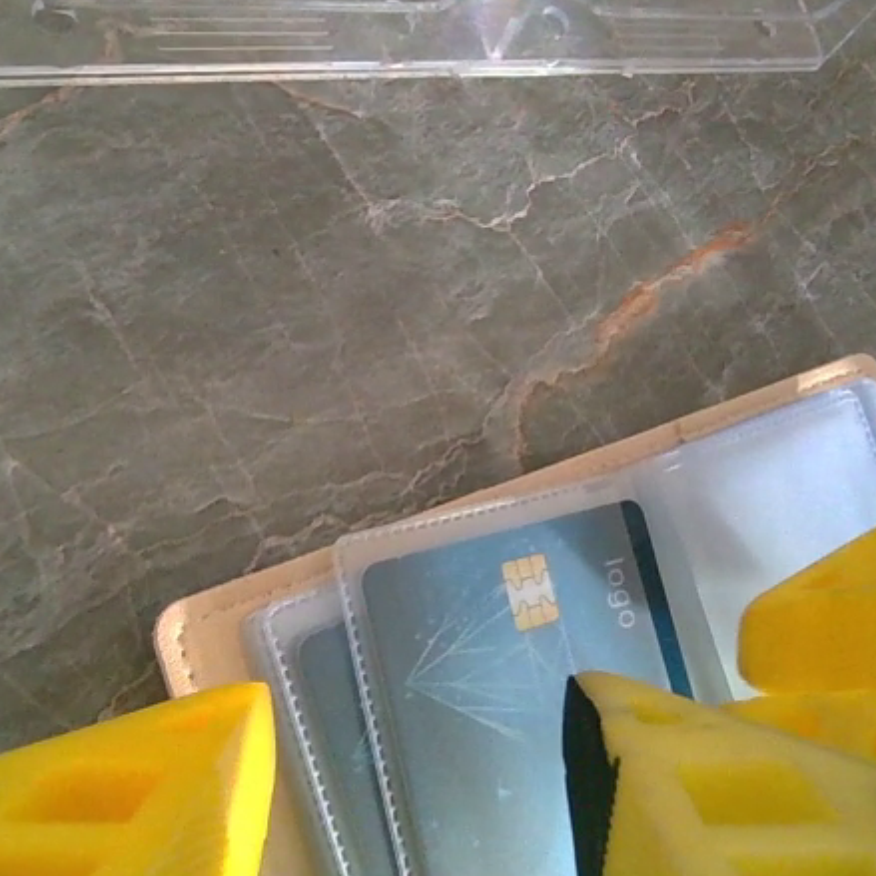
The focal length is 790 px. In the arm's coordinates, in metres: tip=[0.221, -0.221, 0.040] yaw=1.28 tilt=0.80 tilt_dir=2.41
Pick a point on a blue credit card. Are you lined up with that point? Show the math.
Blue credit card: pixel (525, 635)
Spot straight below the gripper: (359, 704)
Offset right in the image: about 0.027 m
Offset up in the image: about 0.009 m
Image right, in the arm's axes = (cos(yaw), sin(yaw)) = (cos(1.28), sin(1.28)) = (0.287, 0.958)
Image up, in the arm's axes = (-sin(yaw), cos(yaw)) = (-0.958, 0.287)
Move = offset right * image right + offset up * image up = 0.027 * (0.287, 0.958) + 0.009 * (-0.958, 0.287) = (-0.001, 0.028) m
New position = tip + move = (0.221, -0.221) + (-0.001, 0.028) = (0.220, -0.193) m
Distance to move = sqrt((-0.001)^2 + 0.028^2) = 0.028 m
Lined up (within 0.02 m)? 0.028 >= 0.02, so no
